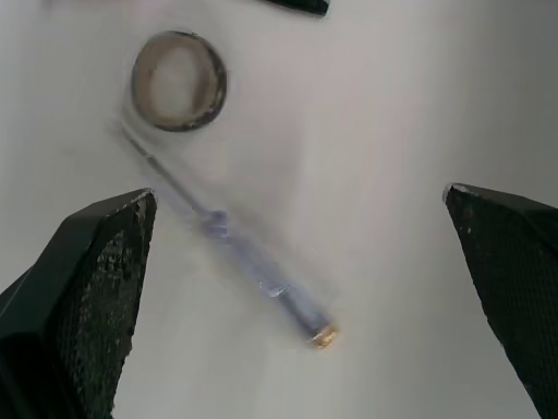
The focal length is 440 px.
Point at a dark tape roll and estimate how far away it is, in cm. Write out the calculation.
Position in the image: (211, 91)
Edge pixels: (179, 32), (179, 131)
Apparent size = 131 - 32 = 99 px
Real size ≈ 3.9 cm
Depth = focal length · real size / apparent size = 440 · 3.9 / 99 = 17.3 cm
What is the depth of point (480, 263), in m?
0.090
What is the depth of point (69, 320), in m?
0.061
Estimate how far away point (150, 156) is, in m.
0.172
